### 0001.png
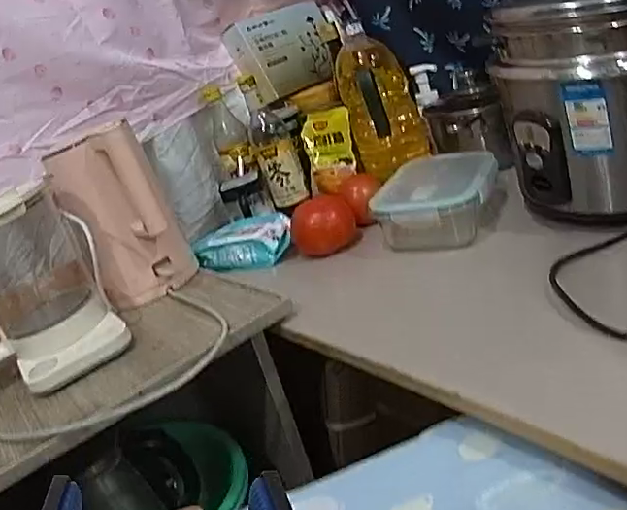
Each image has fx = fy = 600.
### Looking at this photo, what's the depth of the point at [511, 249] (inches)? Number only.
26.9

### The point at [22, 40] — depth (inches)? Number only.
31.8

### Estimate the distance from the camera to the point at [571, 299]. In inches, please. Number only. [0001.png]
20.6

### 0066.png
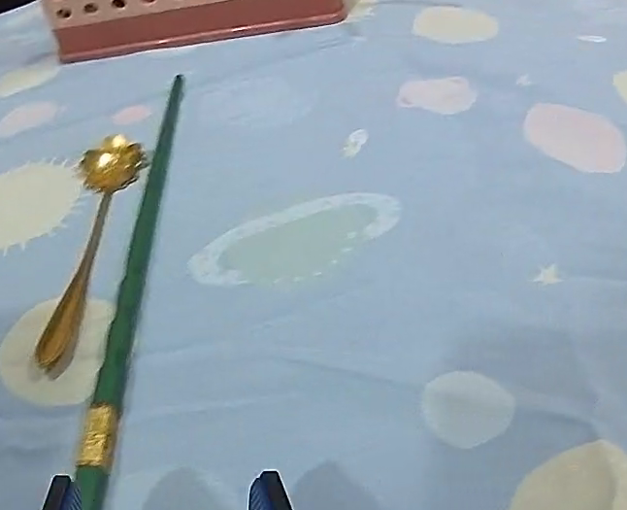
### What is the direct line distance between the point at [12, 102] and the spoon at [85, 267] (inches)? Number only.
6.9

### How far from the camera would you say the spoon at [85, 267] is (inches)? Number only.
8.0

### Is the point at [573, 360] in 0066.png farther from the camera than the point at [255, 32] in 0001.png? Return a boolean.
False

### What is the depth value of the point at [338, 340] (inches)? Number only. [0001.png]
24.1

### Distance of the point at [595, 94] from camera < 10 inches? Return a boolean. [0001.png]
False

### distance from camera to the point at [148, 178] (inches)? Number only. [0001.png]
28.4

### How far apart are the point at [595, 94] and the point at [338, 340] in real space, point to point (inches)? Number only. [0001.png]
15.1

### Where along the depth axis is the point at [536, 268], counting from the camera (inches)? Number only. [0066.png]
7.3

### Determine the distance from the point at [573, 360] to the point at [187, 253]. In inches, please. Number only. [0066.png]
5.0

